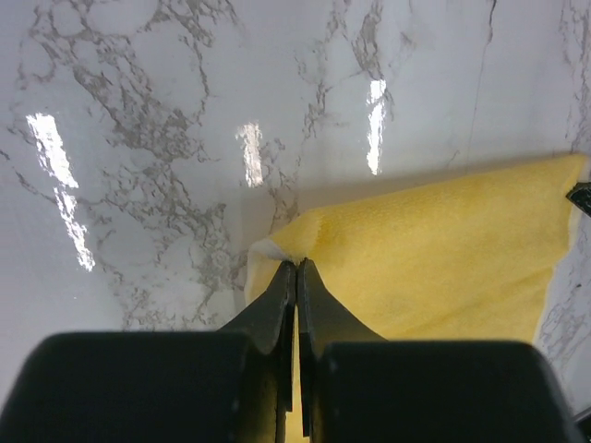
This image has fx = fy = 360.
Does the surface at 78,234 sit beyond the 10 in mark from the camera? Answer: No.
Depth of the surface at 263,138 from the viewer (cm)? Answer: About 16 cm.
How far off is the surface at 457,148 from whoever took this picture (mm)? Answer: About 204 mm.
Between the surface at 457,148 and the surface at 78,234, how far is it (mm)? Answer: About 193 mm.
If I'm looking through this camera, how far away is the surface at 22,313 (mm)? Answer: About 144 mm.
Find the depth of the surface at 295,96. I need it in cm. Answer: About 16 cm.
